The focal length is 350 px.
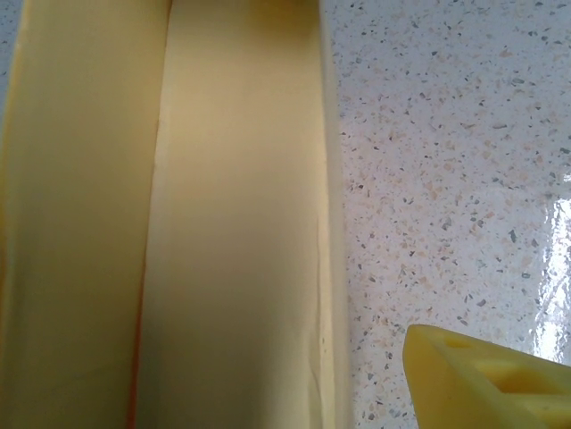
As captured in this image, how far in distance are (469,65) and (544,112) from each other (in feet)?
0.141

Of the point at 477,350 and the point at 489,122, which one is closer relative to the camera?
the point at 477,350

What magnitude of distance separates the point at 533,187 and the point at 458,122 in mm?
46

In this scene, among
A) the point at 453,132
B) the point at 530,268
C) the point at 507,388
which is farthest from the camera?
the point at 453,132

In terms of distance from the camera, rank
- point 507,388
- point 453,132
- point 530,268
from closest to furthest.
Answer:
point 507,388, point 530,268, point 453,132

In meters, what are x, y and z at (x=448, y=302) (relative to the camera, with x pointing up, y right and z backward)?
(-0.040, 0.073, -0.156)

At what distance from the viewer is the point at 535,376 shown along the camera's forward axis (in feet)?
0.214

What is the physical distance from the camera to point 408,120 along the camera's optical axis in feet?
0.588

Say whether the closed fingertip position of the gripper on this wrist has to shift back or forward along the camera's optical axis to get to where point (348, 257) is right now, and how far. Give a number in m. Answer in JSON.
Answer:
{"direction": "forward", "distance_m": 0.075}

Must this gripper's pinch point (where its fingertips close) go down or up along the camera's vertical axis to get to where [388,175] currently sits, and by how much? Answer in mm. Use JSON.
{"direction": "up", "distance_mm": 53}

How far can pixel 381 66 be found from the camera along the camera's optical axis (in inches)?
7.45

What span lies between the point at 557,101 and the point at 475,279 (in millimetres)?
97

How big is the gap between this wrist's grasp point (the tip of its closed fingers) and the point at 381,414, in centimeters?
8.8

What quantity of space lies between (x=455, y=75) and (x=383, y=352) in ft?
0.473

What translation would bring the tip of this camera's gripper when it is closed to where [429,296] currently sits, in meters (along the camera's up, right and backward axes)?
(-0.003, 0.064, -0.065)

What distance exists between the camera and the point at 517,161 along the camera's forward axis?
0.539 feet

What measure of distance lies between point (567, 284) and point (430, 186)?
71 mm

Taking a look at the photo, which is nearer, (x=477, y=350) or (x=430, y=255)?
(x=477, y=350)

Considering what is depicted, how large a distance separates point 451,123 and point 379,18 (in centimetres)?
7.6

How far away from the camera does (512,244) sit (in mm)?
156

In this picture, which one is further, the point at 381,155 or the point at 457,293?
the point at 381,155

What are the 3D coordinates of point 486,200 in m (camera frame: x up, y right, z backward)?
(0.006, 0.095, -0.163)

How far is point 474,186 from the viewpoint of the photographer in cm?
16.5

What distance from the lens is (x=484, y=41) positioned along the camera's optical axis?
0.182m

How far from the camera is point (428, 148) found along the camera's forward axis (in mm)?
174

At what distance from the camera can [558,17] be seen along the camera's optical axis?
0.177 m

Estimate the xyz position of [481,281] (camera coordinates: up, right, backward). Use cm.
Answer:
(-3.1, 8.8, -15.5)
